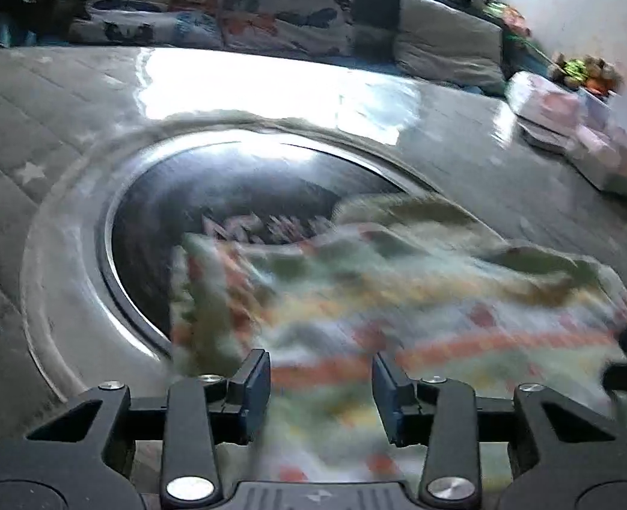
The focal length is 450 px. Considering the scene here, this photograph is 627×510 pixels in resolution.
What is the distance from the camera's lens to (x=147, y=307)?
0.211 meters

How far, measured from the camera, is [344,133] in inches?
16.00

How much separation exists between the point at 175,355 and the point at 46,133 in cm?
23.2

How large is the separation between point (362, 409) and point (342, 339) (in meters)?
0.035

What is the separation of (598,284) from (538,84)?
475mm

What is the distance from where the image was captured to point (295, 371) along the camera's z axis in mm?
180

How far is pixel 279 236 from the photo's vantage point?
0.273 meters

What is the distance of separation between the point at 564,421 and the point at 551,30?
2690 mm

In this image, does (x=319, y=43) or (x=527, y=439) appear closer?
(x=527, y=439)

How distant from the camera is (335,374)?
183 millimetres

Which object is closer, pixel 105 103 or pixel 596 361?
pixel 596 361

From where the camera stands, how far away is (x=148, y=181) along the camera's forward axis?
285 millimetres

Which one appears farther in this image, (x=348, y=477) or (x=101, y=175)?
(x=101, y=175)

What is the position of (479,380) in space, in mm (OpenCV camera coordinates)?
(75, 57, 189)

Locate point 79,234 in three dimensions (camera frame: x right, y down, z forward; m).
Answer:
(-0.134, -0.011, 0.231)

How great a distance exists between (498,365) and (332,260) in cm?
10.1

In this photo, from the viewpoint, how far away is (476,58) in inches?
77.55

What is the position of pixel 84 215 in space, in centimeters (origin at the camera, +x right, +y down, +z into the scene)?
(-13.8, -2.4, 24.4)

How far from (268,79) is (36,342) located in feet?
1.275

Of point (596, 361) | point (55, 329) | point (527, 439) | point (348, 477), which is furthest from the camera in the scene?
point (596, 361)

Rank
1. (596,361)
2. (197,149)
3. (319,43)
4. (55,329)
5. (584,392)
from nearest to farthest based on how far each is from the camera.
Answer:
(55,329) < (584,392) < (596,361) < (197,149) < (319,43)

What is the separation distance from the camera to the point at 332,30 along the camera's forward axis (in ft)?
5.797

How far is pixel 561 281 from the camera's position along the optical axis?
0.279m
